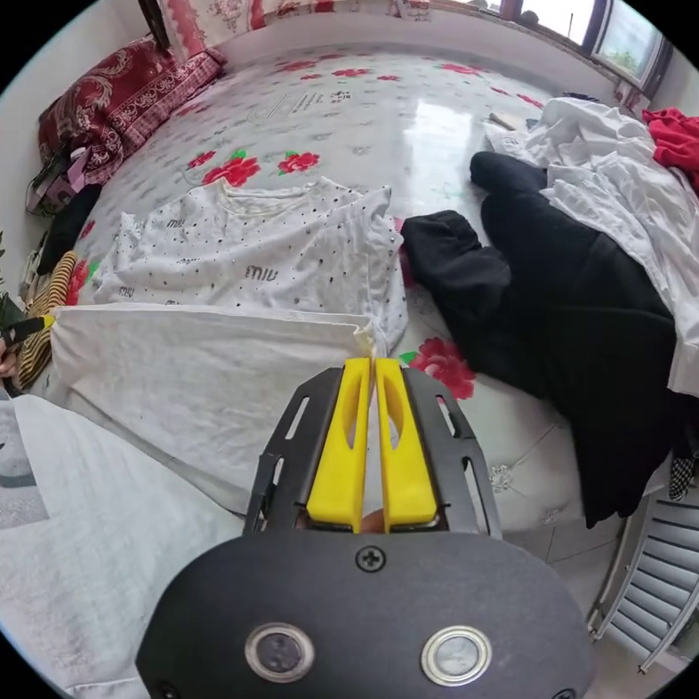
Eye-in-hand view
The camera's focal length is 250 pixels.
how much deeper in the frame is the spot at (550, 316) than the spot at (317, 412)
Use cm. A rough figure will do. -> 11 cm.
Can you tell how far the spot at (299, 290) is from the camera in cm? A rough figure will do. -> It's 29 cm away.
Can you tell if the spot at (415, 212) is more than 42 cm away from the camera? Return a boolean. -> False
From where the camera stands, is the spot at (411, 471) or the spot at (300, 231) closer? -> Closer: the spot at (411, 471)
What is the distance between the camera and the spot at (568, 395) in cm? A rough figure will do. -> 19 cm from the camera.
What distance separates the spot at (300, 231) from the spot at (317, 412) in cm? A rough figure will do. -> Roughly 29 cm in a straight line.
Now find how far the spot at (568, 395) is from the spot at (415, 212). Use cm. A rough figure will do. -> 30 cm
